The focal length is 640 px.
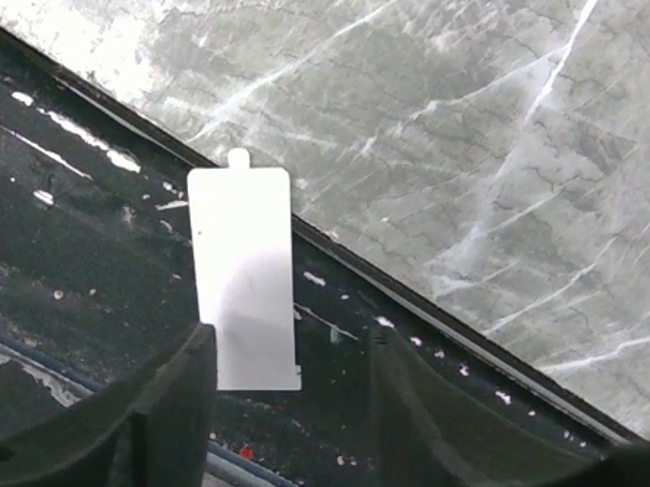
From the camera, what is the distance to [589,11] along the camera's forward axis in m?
0.14

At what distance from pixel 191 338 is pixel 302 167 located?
4.7 cm

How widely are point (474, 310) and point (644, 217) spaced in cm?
4.7

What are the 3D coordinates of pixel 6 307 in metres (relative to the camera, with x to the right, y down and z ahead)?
(-0.082, 0.016, 0.162)

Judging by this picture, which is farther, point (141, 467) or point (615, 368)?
point (615, 368)

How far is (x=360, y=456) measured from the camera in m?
0.18

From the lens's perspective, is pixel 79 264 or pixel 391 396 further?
pixel 79 264

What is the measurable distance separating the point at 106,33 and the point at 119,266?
0.06 meters

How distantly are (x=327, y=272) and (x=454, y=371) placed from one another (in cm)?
4.6

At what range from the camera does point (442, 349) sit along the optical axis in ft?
0.57

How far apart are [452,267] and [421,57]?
5.3 centimetres

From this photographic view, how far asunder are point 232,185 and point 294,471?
0.09 meters

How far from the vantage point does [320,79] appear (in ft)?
0.47

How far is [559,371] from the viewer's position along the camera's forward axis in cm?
17.6

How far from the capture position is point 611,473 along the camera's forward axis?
0.04 meters

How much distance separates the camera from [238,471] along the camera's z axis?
0.597 feet

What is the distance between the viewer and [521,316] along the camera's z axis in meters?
0.17

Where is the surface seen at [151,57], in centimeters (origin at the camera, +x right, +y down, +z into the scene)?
(-3.8, -4.1, 14.0)

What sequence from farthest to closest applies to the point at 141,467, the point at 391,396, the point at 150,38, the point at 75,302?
the point at 75,302 > the point at 150,38 > the point at 391,396 > the point at 141,467

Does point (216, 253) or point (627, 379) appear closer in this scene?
point (216, 253)

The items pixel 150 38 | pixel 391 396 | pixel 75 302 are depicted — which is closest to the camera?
pixel 391 396

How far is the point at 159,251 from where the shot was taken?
15.7 centimetres

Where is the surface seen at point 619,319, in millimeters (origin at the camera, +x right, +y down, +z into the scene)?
(78, 20, 169)
